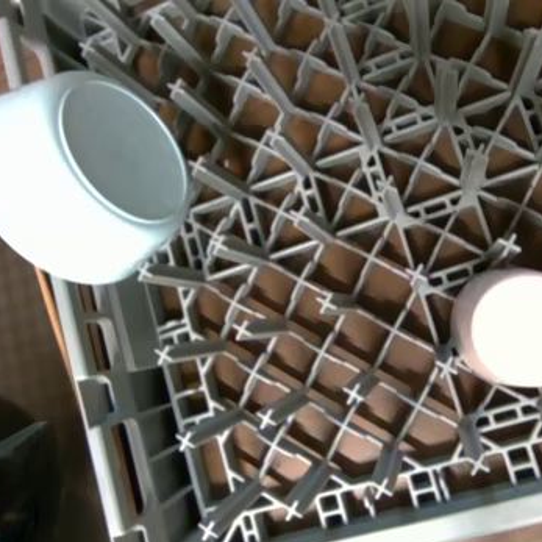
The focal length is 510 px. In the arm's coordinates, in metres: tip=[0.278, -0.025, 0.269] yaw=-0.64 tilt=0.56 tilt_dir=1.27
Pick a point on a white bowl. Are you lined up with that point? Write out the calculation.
White bowl: at (72, 155)
Going straight down, the gripper lands at: (410, 365)
Error right in the picture ≈ -0.148 m
Error up in the picture ≈ 0.107 m
Picture right, in the arm's axes = (cos(yaw), sin(yaw)) = (cos(-0.64), sin(-0.64)) = (0.802, -0.597)
Picture up, in the arm's axes = (-sin(yaw), cos(yaw)) = (0.597, 0.802)
Move = error right × picture right + error up × picture up = -0.148 × (0.802, -0.597) + 0.107 × (0.597, 0.802) = (-0.055, 0.174) m
Target = tip + move = (0.278, -0.025) + (-0.055, 0.174) = (0.223, 0.149) m
Length of the move = √((-0.055)² + 0.174²) = 0.182 m
Lined up (within 0.02 m)? 0.182 ≥ 0.02, so no
